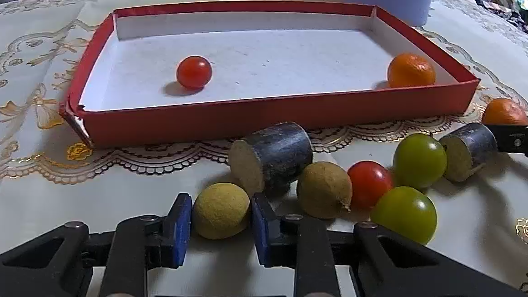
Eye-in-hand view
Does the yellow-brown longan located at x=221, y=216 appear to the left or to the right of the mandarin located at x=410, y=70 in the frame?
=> left
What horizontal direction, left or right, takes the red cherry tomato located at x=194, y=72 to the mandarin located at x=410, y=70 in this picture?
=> right
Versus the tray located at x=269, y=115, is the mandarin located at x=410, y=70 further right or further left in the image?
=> right
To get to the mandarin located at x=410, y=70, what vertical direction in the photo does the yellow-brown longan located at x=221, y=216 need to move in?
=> up
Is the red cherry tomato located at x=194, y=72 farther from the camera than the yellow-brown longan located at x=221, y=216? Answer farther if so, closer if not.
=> farther
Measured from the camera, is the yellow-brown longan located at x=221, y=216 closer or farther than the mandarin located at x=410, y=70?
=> closer
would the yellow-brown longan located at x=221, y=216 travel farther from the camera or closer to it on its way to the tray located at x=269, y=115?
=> farther
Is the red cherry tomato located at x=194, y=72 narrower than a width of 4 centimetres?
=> Yes
